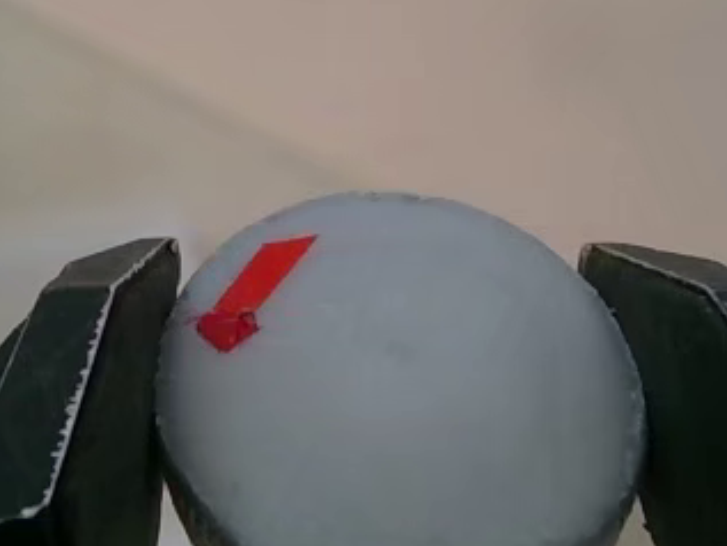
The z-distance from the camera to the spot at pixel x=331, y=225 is 4 inches.
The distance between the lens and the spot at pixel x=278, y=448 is 3 inches.
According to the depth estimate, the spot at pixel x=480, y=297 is 4 inches from the camera.
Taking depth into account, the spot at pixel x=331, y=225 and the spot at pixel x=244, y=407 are 1 inch apart.
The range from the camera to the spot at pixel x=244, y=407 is 3 inches.
